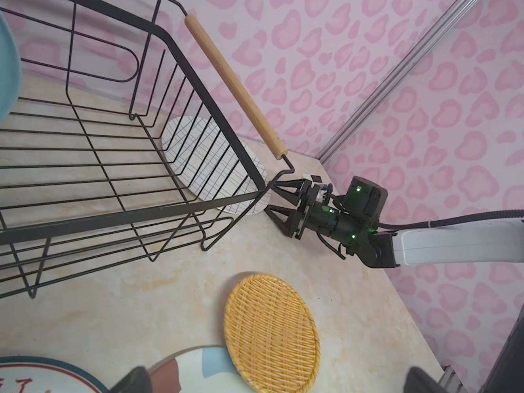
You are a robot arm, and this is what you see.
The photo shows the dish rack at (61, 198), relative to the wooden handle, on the left.
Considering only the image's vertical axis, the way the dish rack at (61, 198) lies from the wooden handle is down.
